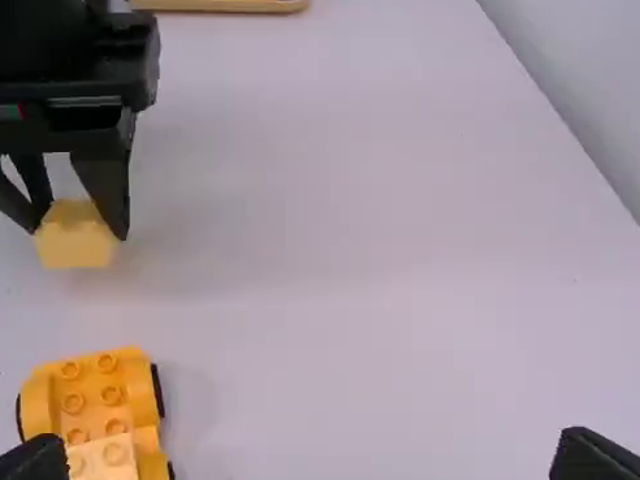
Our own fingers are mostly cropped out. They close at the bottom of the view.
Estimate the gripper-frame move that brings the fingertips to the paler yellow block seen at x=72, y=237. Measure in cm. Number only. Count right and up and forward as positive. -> [-11.9, -2.1, 16.4]
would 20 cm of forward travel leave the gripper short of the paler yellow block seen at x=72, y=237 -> no
